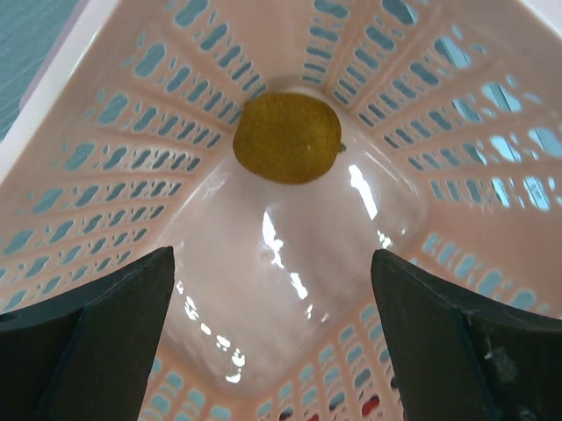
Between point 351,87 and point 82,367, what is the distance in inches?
6.81

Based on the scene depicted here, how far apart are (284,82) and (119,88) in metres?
0.126

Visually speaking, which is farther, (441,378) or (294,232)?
(294,232)

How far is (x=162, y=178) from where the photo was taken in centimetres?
21.6

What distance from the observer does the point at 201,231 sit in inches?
10.60

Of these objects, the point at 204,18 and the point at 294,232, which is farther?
the point at 294,232

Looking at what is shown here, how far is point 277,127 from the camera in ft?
0.687

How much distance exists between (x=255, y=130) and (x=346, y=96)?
58mm

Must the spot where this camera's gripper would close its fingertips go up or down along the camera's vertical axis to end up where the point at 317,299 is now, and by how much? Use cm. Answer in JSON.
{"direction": "down", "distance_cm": 4.9}

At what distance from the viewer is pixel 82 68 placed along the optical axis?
3.90 inches

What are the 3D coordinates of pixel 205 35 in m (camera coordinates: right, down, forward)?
(-0.028, -0.070, 0.134)

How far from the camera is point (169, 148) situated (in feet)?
0.624

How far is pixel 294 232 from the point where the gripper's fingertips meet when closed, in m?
0.115

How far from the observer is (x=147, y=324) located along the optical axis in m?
0.119

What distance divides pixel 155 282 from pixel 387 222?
0.180m

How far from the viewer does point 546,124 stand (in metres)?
0.103

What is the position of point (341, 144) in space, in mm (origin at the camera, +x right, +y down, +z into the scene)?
(42, -46, 226)

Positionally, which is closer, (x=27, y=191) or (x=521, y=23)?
(x=521, y=23)

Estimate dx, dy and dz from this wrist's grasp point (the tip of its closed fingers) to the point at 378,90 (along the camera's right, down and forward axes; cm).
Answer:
(5.2, -7.9, 1.9)

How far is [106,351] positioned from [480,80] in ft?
0.448

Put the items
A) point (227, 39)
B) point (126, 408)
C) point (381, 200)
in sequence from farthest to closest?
1. point (381, 200)
2. point (227, 39)
3. point (126, 408)

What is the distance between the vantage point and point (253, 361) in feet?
0.936

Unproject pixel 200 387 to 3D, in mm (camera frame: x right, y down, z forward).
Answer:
(-62, 141, 279)

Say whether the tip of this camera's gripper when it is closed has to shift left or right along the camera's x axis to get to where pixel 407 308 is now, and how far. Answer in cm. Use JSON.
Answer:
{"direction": "right", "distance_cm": 4.3}

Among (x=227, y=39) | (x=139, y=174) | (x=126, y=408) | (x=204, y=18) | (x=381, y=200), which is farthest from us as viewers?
(x=381, y=200)

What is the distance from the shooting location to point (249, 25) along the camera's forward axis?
0.492 feet
